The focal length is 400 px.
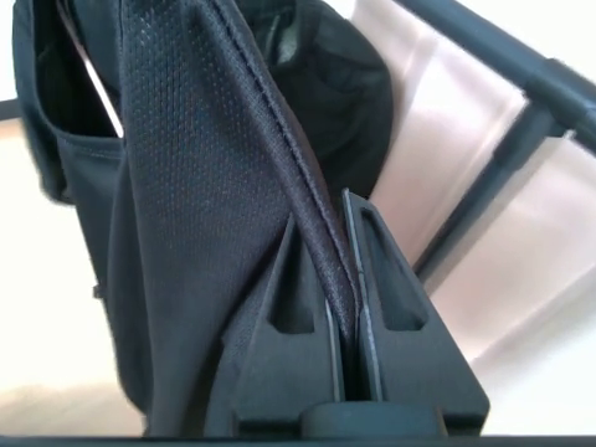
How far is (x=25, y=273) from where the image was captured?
1219 mm

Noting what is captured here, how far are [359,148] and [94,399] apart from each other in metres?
0.974

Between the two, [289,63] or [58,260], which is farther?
[58,260]

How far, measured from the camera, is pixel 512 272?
611 millimetres

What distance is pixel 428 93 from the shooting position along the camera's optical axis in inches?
22.93

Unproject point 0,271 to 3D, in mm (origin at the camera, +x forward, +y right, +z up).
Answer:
(1198, -889, -143)

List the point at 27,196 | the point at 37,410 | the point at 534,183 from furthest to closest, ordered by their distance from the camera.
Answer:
the point at 27,196 → the point at 37,410 → the point at 534,183

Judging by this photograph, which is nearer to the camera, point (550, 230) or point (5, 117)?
point (550, 230)

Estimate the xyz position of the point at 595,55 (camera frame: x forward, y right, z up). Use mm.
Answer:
(399, 304, 172)

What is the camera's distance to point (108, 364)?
1107 mm

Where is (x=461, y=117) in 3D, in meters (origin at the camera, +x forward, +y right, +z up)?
(0.558, 0.231, 0.150)

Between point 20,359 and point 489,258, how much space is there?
1.178 m

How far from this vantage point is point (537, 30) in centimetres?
43.2

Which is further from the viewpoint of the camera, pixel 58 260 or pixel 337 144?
pixel 58 260

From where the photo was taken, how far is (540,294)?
1.909 feet

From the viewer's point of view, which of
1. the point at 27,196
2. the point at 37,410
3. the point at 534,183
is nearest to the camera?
the point at 534,183

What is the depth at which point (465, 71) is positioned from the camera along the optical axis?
1.729 ft

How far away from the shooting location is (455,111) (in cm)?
56.1

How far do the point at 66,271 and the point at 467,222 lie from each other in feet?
4.270

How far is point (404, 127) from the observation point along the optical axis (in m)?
0.647

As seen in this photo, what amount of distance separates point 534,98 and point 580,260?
38.4cm

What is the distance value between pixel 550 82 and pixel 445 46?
0.352 metres

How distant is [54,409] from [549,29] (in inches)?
50.34
